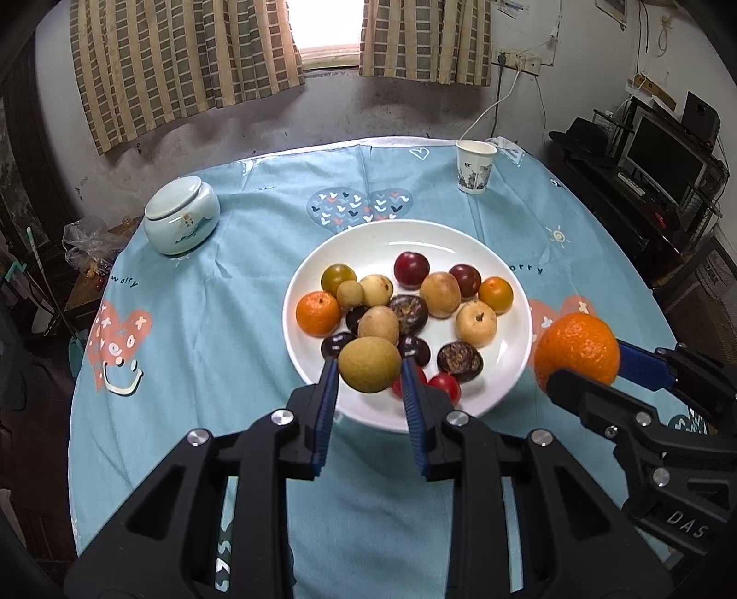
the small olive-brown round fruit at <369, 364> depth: 112 millimeters
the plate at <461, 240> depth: 335 millimeters
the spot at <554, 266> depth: 337 millimeters
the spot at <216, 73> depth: 551 millimeters
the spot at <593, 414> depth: 72 millimeters
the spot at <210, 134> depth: 827 millimeters
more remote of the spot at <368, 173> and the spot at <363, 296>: the spot at <368, 173>
